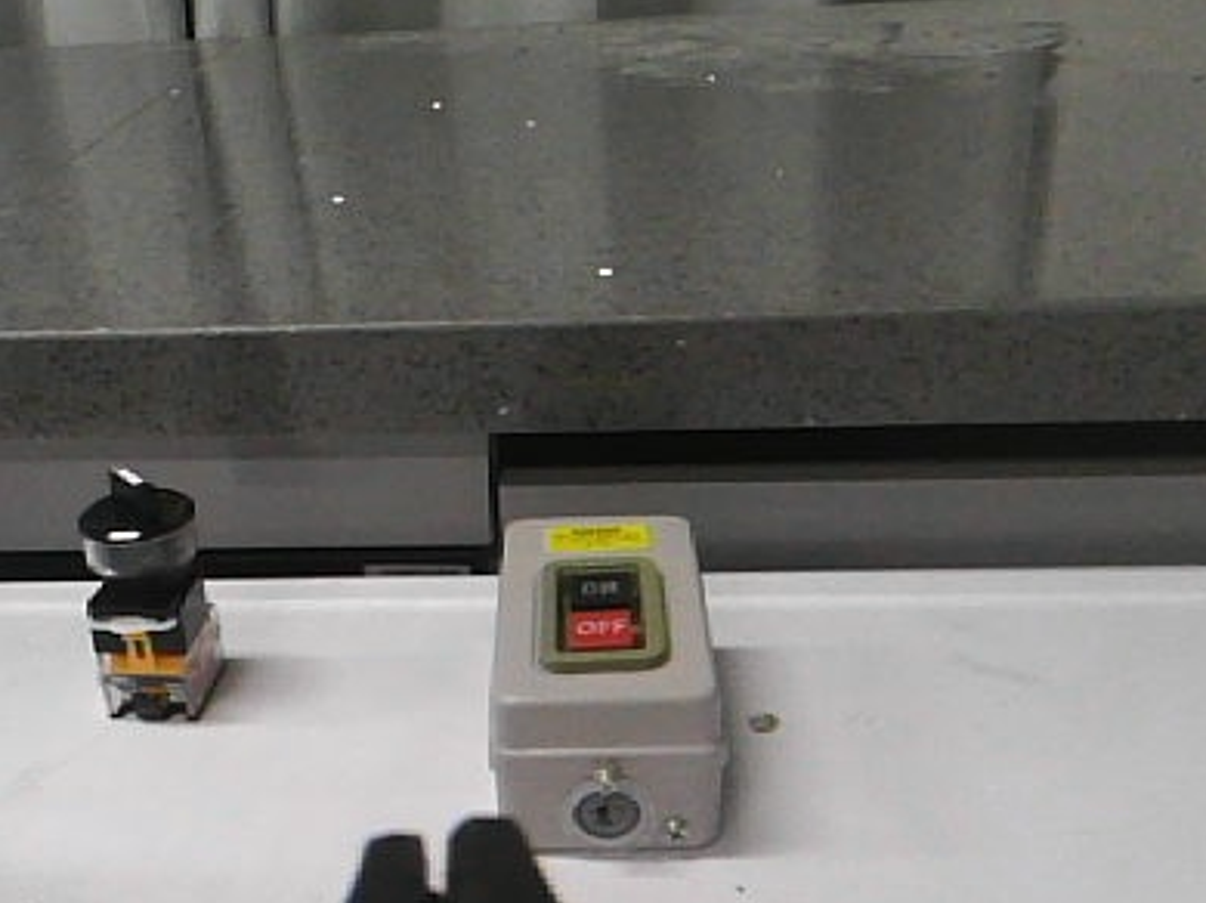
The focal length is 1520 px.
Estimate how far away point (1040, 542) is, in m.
0.518
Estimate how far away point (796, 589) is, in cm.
51.6
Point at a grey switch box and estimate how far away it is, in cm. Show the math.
Position in the image: (607, 746)
Edge pixels: (493, 684), (715, 684)
Span in the image = 715 - 493 = 222 px
True span ≈ 5.6 cm
Distance from the camera = focal length · true span / span in the image = 1520 · 5.6 / 222 = 38.3 cm
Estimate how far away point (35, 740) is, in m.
0.465
